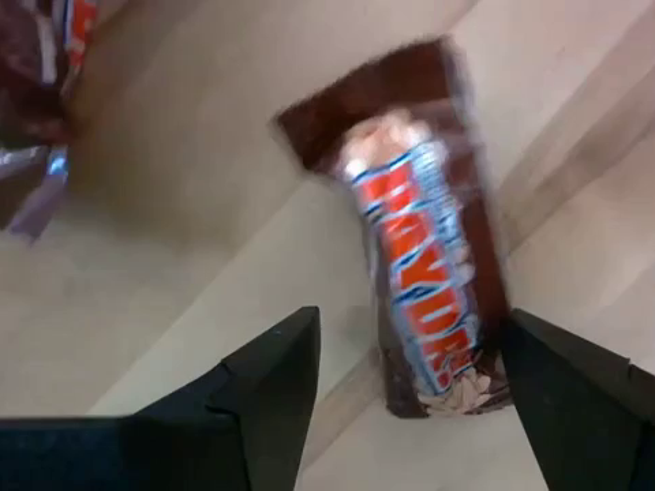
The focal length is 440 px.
Query: What distance separates the brown candy bar at pixel (418, 224) from the camera, in cm? A rough figure will do. Format: JSON
Result: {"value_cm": 9}
Query: How far is the point at (309, 471) from where the picture was taken, in cm? A rough figure will do. Format: JSON
Result: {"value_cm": 13}
Query: how far is the point at (446, 317) from the brown candy bar at pixel (418, 224) in real life
Answer in cm. A rough figure will do. Format: JSON
Result: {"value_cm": 2}
Query: does the point at (446, 317) exceed 20 cm in distance from the camera
Format: JSON
Result: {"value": false}
Query: distance from camera to the point at (502, 420), in cm? A rough figure will do. Format: JSON
Result: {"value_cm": 13}
Query: How far back from the lens is the point at (434, 57), in cm? A rough figure will do. Format: JSON
Result: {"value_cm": 9}
